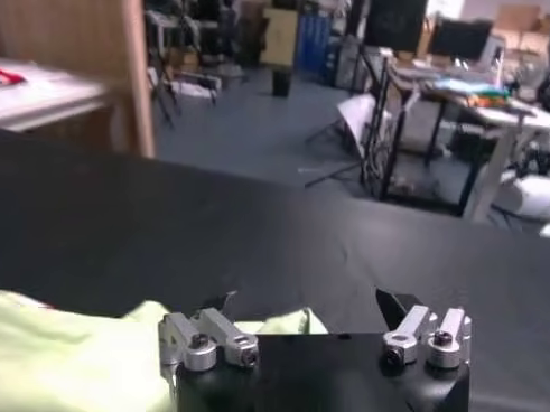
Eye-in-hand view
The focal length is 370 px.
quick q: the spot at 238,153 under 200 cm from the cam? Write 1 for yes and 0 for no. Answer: 0
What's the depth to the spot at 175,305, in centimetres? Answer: 34.0 cm.
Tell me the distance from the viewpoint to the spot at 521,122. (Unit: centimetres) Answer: 123.2 cm.
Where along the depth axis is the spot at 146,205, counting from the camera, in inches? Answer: 19.5 in.
